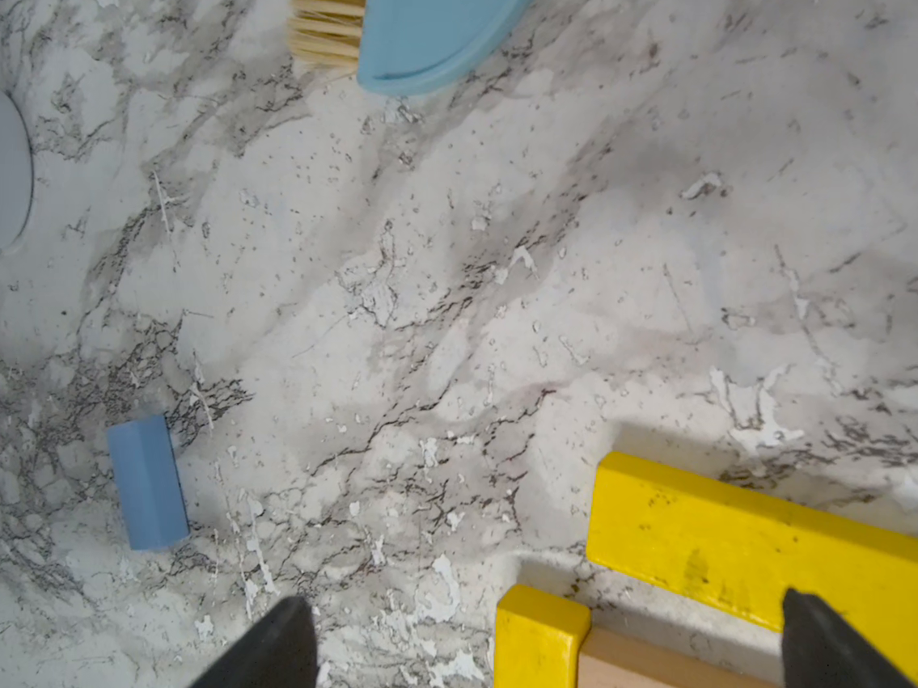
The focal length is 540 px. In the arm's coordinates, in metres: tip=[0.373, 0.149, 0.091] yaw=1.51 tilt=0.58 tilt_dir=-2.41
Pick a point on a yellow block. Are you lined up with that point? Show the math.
Yellow block: pixel (716, 542)
Where the gripper would land: (641, 492)
Gap right in the picture ≈ 0.022 m
Gap up in the picture ≈ -0.010 m
Picture right, in the arm's axes = (cos(yaw), sin(yaw)) = (cos(1.51), sin(1.51)) = (0.061, 0.998)
Picture up, in the arm's axes = (-sin(yaw), cos(yaw)) = (-0.998, 0.061)
Move = gap right × picture right + gap up × picture up = 0.022 × (0.061, 0.998) + (-0.010) × (-0.998, 0.061) = (0.011, 0.021) m
New position = tip + move = (0.373, 0.149) + (0.011, 0.021) = (0.384, 0.170) m
Length of the move = √(0.011² + 0.021²) = 0.024 m
Lined up (within 0.02 m)? 0.024 ≥ 0.02, so no
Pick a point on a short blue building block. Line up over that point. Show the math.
Short blue building block: pixel (138, 441)
Where the gripper would land: (641, 492)
Gap right in the picture ≈ -0.249 m
Gap up in the picture ≈ -0.017 m (measured in the arm's xy plane; from this camera angle, the point appears above the landing spot)
Picture right, in the arm's axes = (cos(yaw), sin(yaw)) = (cos(1.51), sin(1.51)) = (0.061, 0.998)
Picture up, in the arm's axes = (-sin(yaw), cos(yaw)) = (-0.998, 0.061)
Move = gap right × picture right + gap up × picture up = -0.249 × (0.061, 0.998) + (-0.017) × (-0.998, 0.061) = (0.002, -0.250) m
New position = tip + move = (0.373, 0.149) + (0.002, -0.250) = (0.375, -0.101) m
Length of the move = √(0.002² + (-0.250)²) = 0.250 m
Lined up to begin with (within 0.02 m)? 0.250 ≥ 0.02, so no
